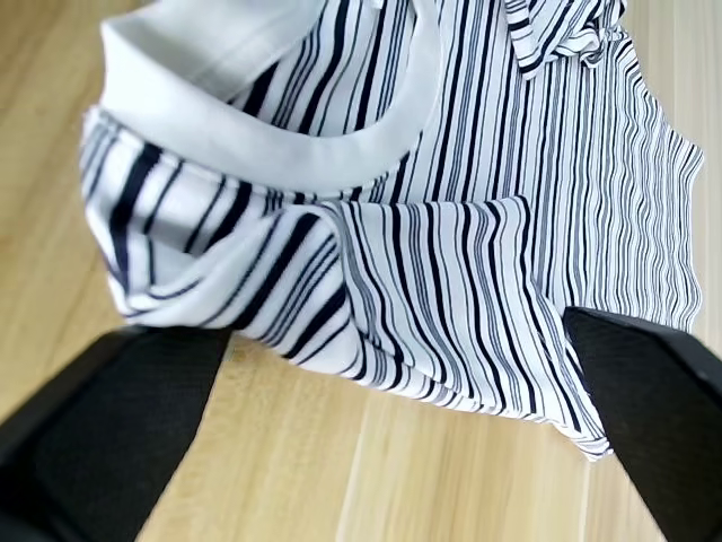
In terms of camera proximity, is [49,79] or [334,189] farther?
[334,189]

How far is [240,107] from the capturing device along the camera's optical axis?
0.352ft

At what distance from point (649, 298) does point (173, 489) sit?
35.7 cm

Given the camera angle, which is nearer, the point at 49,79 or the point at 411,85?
the point at 49,79

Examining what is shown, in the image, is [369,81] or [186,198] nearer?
[186,198]

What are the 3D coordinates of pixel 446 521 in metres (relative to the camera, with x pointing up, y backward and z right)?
(-0.106, -0.158, 0.036)

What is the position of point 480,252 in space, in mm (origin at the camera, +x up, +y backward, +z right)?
(18, -167, 54)

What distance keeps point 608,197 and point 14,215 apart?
0.333 metres

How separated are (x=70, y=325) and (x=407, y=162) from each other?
0.126 meters

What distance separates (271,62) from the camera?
112mm

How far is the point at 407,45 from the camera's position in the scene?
0.476 ft

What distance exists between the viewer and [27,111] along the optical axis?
0.263ft

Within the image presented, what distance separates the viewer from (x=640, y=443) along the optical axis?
68 mm

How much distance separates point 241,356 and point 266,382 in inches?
0.49

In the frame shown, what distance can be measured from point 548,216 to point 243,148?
0.619ft

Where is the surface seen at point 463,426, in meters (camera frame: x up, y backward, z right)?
(-0.064, -0.161, 0.044)

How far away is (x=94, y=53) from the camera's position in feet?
0.290

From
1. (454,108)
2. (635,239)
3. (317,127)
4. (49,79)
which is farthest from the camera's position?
(635,239)

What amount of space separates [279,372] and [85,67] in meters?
0.098

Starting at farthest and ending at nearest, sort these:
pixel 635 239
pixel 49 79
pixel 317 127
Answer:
pixel 635 239, pixel 317 127, pixel 49 79

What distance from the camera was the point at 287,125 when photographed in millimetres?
115

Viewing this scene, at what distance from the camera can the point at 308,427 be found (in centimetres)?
11.8

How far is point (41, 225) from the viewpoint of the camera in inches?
3.18
